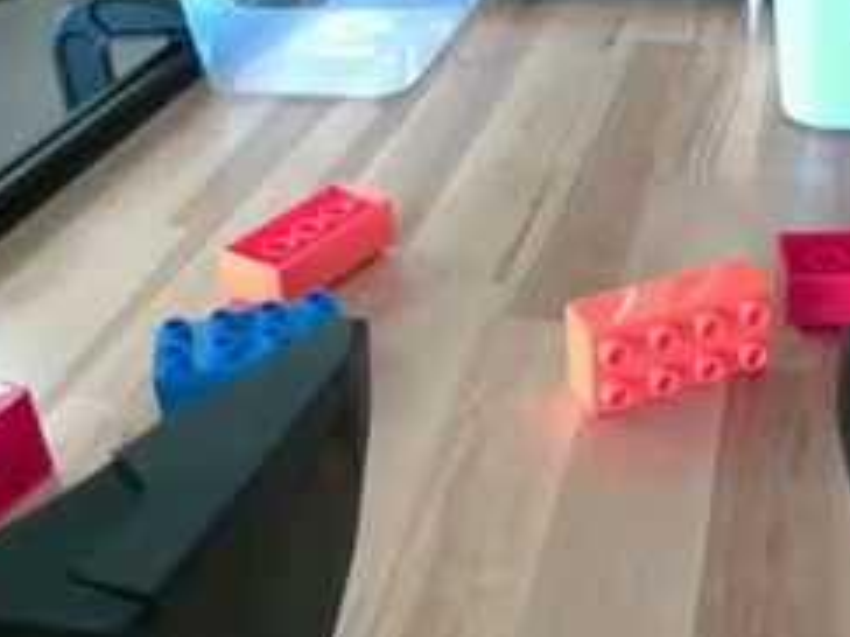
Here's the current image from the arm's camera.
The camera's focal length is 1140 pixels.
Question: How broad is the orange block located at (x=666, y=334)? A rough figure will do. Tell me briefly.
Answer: About 4cm, judging by the image.

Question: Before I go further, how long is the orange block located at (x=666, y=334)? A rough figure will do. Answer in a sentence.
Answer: It's about 7cm long.

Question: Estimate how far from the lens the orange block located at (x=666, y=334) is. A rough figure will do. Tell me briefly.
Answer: Depth: 36cm.

